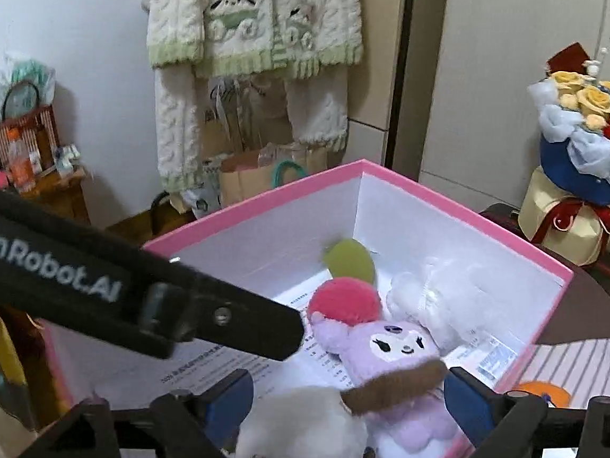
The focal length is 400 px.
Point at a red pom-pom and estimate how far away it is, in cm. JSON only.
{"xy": [345, 299], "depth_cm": 29.7}
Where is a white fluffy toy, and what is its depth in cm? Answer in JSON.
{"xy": [449, 294], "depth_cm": 27.2}
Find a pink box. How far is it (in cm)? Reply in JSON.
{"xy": [258, 209], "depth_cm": 27.9}
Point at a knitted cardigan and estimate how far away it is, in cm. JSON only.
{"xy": [252, 18], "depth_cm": 72.0}
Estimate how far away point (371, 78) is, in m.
1.04
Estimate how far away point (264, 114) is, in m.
1.30
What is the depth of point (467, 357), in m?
0.27
